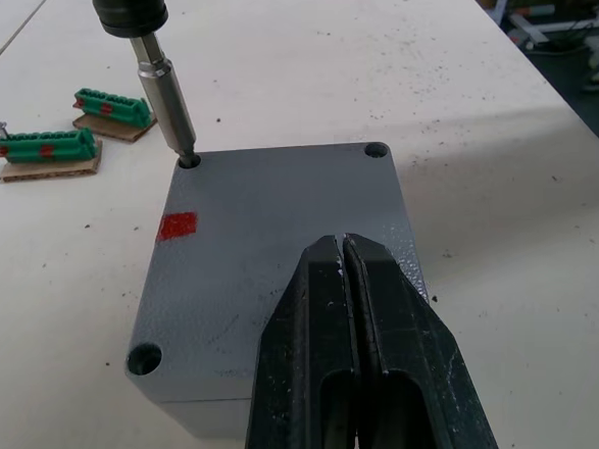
How long would a straight line from the spot at <452, 291> to the spot at <254, 277> be? I need it in cm. No need to be exact.
9
How long would a straight line from the spot at <582, 330> to the spot at <253, 182> be? I need it in cm. No need to be exact.
13
How long would a straight line from the spot at <598, 165> to the spot at <597, 287> be? I need it in cm. No need to be exact.
8
Say which is more distant from the camera: the spot at <375, 340> or the spot at <452, 291>.
spot at <452, 291>
So how far away from us is the spot at <582, 330> in this picture? I need it in cm. No need to be exact.
15
